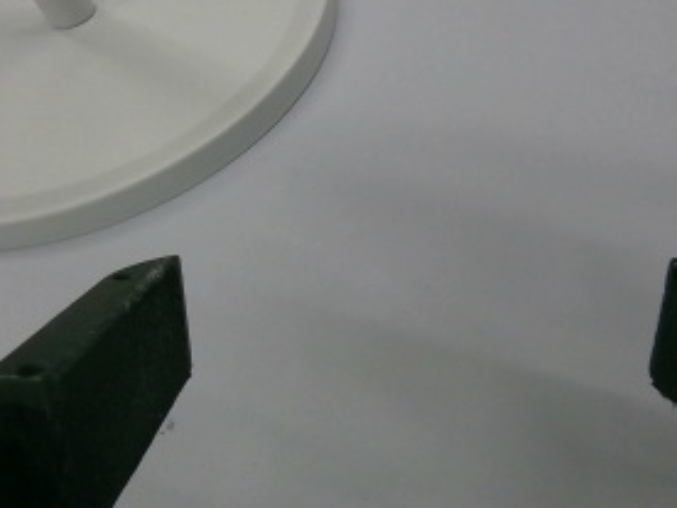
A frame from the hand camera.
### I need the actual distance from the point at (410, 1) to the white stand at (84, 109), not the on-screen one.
About 12.3 centimetres.

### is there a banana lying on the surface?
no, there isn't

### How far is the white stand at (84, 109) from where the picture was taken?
About 18.1 centimetres.

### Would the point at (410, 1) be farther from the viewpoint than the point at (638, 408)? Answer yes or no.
Yes.

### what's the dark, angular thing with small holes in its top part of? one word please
gripper

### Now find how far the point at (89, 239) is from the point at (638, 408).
About 15.1 centimetres.

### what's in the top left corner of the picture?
a round white base with a post

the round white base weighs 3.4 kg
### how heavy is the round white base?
3.4 kg

